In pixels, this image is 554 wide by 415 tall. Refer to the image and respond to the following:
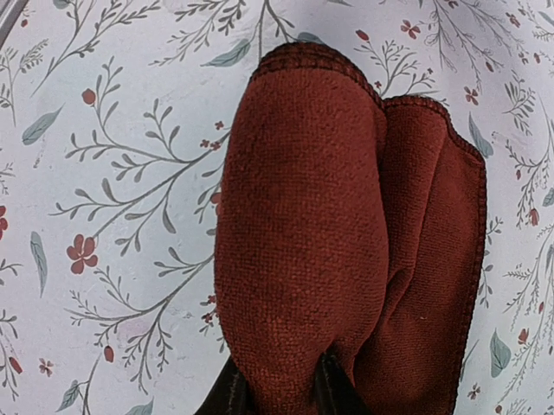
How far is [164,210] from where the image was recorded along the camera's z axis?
120 mm

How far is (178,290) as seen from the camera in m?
0.12

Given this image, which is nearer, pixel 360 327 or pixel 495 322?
pixel 360 327

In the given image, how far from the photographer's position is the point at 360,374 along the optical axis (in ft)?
0.35

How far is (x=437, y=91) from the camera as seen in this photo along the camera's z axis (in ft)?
0.46

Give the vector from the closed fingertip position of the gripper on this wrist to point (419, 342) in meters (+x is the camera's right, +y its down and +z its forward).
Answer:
(0.062, 0.009, 0.020)

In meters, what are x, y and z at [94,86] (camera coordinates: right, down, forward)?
(-0.094, -0.061, 0.122)

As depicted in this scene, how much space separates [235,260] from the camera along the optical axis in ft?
0.26

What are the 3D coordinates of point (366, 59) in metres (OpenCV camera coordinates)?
(0.046, -0.077, 0.138)

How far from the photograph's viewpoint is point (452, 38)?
14.8 cm

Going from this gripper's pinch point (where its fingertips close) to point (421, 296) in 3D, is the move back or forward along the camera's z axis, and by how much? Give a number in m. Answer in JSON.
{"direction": "forward", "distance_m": 0.022}

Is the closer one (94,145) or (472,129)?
(94,145)

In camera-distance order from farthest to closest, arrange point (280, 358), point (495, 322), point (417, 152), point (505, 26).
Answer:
point (505, 26), point (495, 322), point (417, 152), point (280, 358)

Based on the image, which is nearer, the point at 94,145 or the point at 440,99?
the point at 94,145

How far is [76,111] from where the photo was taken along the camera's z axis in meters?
0.12

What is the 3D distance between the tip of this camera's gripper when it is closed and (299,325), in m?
0.03

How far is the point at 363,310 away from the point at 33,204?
6.11 inches

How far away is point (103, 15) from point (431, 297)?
229 millimetres

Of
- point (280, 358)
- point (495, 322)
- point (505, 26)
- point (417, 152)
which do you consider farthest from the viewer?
point (505, 26)

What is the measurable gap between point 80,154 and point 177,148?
5.0 centimetres

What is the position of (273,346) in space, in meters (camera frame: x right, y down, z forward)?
(-0.001, 0.036, 0.070)

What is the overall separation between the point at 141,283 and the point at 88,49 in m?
0.13

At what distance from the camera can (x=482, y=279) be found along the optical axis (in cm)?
13.1

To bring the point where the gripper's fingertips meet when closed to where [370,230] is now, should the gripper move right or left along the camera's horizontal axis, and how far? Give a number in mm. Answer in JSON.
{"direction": "right", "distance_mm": 25}

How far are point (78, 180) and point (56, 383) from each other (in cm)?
10.7

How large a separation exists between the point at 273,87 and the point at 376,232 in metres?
0.05

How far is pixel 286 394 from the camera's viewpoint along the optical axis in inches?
2.69
